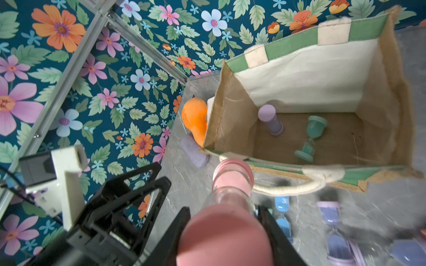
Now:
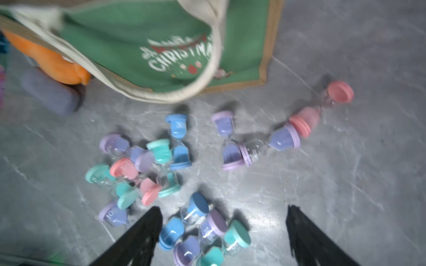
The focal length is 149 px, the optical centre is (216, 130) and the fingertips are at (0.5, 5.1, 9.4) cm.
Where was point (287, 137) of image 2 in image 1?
[419, 255]
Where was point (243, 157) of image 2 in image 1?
[356, 258]
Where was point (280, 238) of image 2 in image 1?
out of view
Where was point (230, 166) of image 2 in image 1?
[339, 262]
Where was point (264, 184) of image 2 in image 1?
out of view
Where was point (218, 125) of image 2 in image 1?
[324, 213]
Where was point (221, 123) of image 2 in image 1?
[328, 212]
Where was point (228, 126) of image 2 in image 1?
[335, 215]
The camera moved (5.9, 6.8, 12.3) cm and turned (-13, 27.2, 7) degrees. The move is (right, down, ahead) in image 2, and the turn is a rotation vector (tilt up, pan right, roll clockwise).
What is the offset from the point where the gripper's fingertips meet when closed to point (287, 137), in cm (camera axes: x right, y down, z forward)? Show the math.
In image 1: (419, 255)
Lens distortion: small, but non-square pixels can throw off triangulation
Estimated depth ≈ 25.8 cm
Right of the camera = (x - centre x) * depth / focal length = (287 - 216) * 25.8 / 149 = 12.3 cm
Down from the camera = (y - centre y) * depth / focal length = (137 - 130) * 25.8 / 149 = 1.2 cm
From the fingertips = (right, down, depth) - fingertips = (12.3, 1.2, 25.8) - (0.5, 5.1, 9.4) = (11.8, -3.9, 16.4) cm
Would closing now pinch that exact spot? no
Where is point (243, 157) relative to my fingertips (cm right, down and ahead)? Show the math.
In image 1: (356, 258)
Lens distortion: small, but non-square pixels can throw off triangulation
Estimated depth ≈ 26.5 cm
Right of the camera ≈ 4.8 cm
Down from the camera ≈ 4.5 cm
From the fingertips = (right, down, depth) - fingertips = (4.8, 4.5, 26.5) - (0.5, 5.1, 9.4) = (4.3, -0.6, 17.1) cm
Would closing now pinch that exact spot? no
